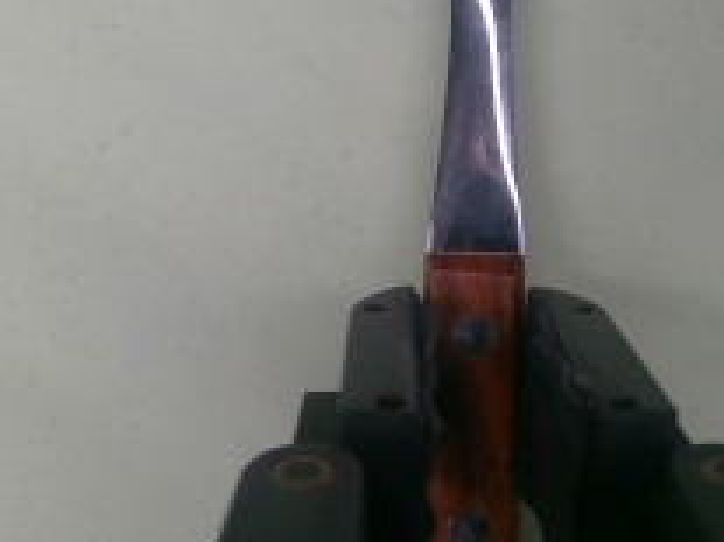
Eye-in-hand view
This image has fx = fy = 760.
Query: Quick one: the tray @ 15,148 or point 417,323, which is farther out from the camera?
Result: tray @ 15,148
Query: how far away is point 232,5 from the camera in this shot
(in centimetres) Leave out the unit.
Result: 11.8
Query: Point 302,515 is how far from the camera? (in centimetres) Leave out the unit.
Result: 6.3
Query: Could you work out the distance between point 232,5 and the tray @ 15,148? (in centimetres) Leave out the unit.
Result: 4.3
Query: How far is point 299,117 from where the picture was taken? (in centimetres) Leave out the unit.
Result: 11.8
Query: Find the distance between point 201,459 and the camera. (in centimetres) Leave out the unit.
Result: 12.8
